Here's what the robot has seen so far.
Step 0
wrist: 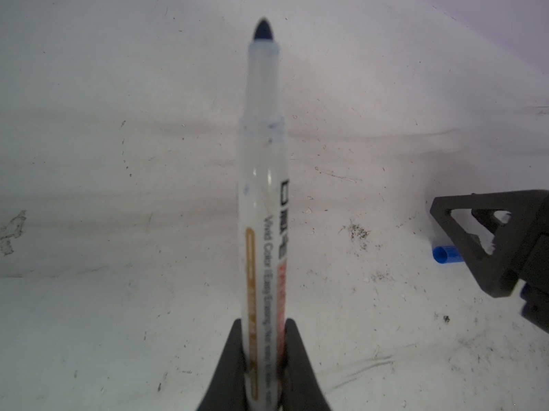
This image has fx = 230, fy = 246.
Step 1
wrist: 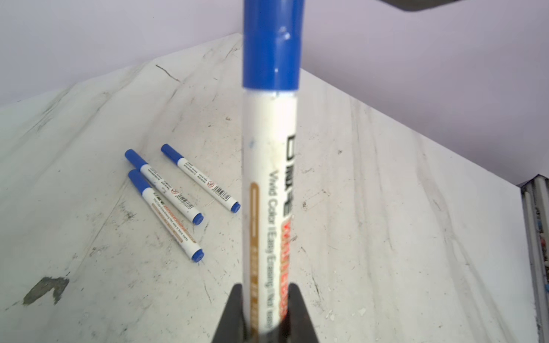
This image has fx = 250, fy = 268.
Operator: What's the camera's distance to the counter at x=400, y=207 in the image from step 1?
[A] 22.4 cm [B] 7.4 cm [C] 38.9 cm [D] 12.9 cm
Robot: C
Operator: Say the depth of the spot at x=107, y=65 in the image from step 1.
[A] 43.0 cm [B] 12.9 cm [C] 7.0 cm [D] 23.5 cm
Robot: A
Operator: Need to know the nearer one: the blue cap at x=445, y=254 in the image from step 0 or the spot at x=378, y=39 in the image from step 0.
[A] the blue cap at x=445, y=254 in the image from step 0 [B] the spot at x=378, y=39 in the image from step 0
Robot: A
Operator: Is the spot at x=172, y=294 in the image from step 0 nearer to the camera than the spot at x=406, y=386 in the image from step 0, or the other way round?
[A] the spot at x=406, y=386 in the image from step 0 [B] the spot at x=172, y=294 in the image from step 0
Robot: B
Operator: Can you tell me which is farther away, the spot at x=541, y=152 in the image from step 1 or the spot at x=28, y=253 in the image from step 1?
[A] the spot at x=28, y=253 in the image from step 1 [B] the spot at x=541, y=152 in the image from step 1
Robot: B
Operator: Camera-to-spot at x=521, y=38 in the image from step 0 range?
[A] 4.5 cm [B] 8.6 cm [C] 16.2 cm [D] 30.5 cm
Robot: D
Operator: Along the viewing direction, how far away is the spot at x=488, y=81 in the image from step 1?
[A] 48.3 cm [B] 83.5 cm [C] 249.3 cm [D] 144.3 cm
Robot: A
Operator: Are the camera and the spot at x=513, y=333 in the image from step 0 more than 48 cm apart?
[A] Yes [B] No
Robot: B
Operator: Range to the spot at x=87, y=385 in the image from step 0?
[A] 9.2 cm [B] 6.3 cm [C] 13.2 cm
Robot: C
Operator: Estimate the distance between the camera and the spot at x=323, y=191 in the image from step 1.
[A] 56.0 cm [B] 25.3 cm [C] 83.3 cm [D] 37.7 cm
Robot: D
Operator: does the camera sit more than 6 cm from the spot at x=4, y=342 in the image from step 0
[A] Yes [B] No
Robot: A
